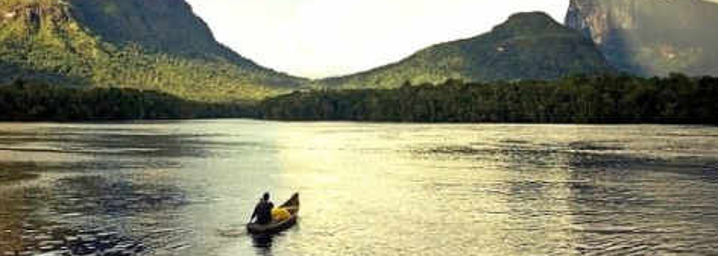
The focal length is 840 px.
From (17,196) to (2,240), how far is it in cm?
1642

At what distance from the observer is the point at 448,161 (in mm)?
80179

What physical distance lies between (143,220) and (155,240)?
6.05 m

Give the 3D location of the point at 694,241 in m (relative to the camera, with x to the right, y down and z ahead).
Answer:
(13.18, 4.48, 34.01)

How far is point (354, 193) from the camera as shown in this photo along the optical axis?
53.1m

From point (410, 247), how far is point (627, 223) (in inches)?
484

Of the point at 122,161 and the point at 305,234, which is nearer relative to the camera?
the point at 305,234

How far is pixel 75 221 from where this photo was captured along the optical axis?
122ft

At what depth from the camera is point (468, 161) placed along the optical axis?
262 ft

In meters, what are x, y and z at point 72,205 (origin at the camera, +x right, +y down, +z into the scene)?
(-14.99, 4.05, 43.41)

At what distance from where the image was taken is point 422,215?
4193cm

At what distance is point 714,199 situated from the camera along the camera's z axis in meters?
48.8

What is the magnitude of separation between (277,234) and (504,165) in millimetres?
41581

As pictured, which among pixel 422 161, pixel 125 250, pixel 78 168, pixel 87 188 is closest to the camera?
pixel 125 250

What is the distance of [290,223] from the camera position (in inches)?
1484

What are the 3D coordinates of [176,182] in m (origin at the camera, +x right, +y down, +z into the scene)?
(-12.71, 3.82, 58.33)

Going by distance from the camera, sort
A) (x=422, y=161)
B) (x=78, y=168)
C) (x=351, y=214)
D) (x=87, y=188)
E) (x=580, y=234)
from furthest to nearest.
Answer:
(x=422, y=161), (x=78, y=168), (x=87, y=188), (x=351, y=214), (x=580, y=234)

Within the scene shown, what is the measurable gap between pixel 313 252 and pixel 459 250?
17.9 ft

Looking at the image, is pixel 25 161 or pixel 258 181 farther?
pixel 25 161

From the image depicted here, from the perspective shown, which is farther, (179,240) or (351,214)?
(351,214)

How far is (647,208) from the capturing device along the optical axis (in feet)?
147

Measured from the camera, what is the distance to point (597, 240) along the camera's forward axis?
113 feet

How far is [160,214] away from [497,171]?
34.1 m
